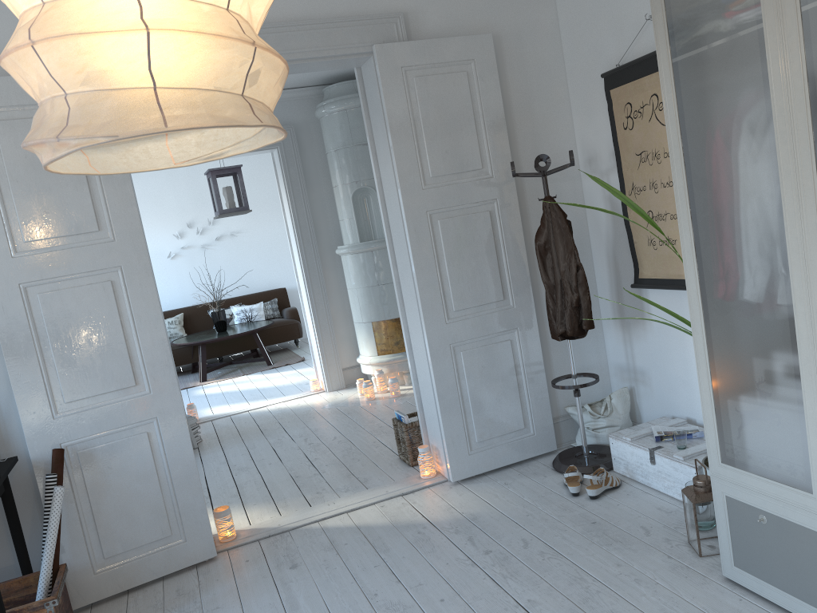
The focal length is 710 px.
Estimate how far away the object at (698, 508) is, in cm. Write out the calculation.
Edges: (695, 459), (706, 555)
Physical span ≈ 37.7 cm
Span in the image = √((706 − 695)² + (555 − 459)²) = 97 px
Depth = focal length × physical span / span in the image = 710 × 37.7 / 97 = 275.9 cm
